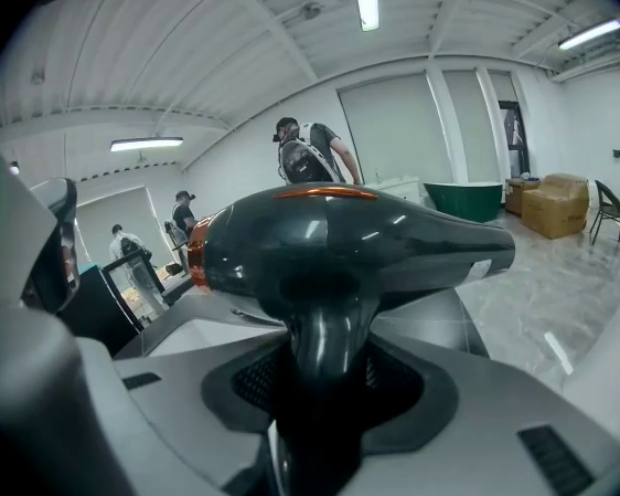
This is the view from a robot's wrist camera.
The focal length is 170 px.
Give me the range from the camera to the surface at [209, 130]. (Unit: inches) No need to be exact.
About 98 inches.
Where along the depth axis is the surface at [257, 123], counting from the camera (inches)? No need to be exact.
Roughly 106 inches.
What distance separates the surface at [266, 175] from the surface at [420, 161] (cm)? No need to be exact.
I'd say 282 centimeters.
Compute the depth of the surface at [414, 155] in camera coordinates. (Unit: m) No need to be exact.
It's about 2.26 meters away.
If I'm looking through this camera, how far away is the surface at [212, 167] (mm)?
Somewhere near 3333 millimeters.
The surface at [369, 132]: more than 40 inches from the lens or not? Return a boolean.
true
